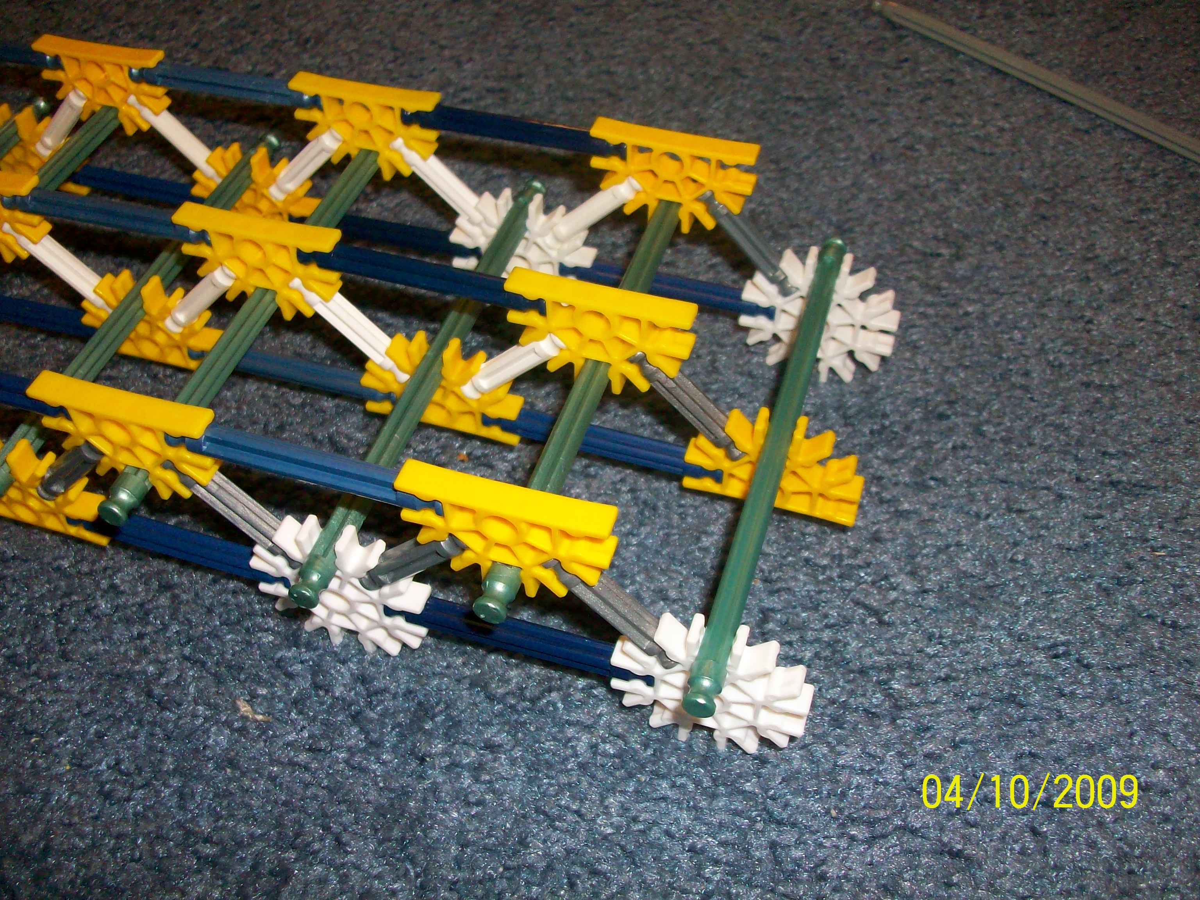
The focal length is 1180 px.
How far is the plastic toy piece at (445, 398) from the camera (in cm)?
26.2
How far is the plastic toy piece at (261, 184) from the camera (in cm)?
31.0
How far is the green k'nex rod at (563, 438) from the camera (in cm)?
24.1
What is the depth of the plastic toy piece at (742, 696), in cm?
21.9
